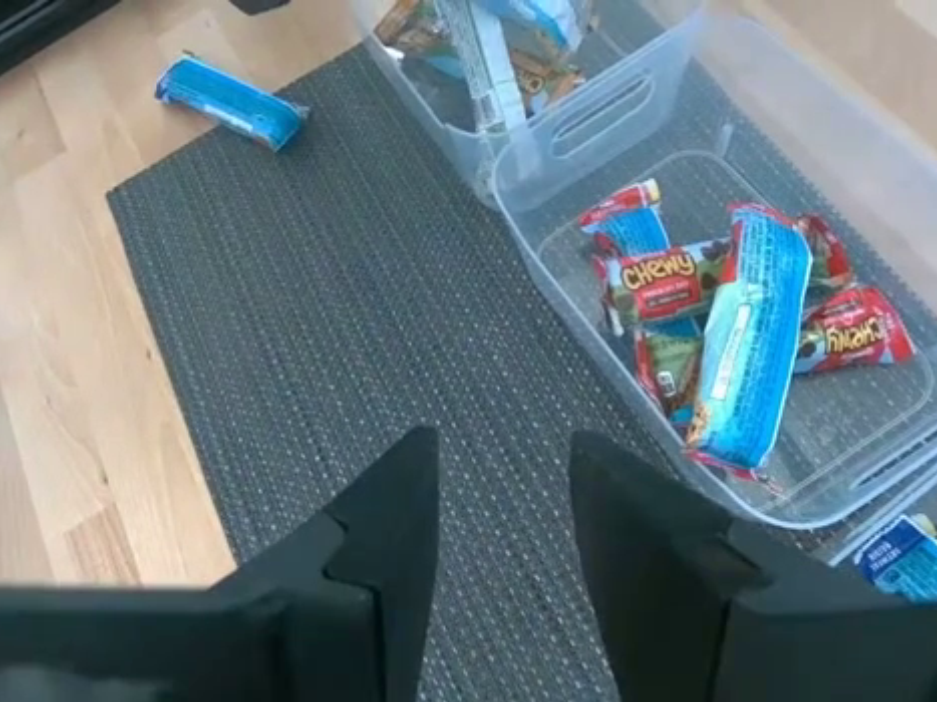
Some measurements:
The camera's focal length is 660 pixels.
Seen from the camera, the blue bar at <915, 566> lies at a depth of 26.0 cm.
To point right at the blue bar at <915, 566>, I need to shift 18.0 cm to the right and 11.3 cm down.
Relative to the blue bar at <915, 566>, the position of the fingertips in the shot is higher.
